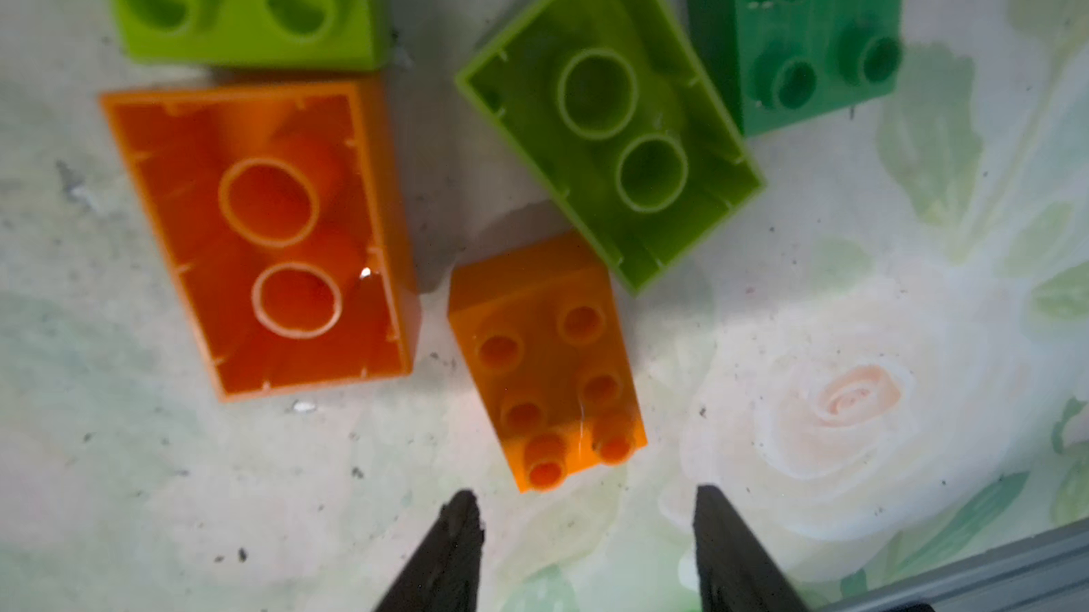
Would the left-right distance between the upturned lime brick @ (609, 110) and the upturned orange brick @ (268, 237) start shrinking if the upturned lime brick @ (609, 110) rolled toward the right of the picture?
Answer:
No
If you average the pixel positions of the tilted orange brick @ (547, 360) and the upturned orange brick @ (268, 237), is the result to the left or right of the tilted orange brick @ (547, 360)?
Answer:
Left
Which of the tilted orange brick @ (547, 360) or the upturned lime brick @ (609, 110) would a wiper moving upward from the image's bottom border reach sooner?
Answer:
The tilted orange brick
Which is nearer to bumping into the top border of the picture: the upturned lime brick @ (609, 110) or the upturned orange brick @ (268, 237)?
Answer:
The upturned lime brick
